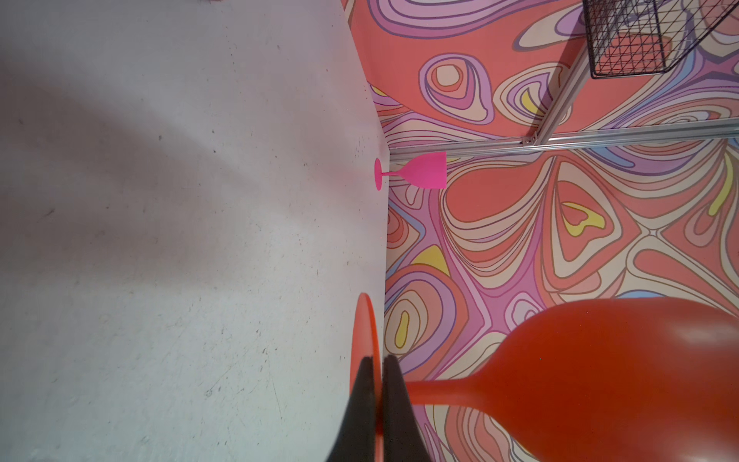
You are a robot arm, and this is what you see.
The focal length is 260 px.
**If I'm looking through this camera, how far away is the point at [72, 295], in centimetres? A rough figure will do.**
11

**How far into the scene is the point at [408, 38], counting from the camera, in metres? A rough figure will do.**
0.52

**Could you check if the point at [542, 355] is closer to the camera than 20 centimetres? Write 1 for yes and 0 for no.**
1

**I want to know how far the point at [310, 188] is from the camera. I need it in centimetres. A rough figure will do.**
31

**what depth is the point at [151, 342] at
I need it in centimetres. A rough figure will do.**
14

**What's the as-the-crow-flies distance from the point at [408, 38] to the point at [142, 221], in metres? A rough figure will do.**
0.56

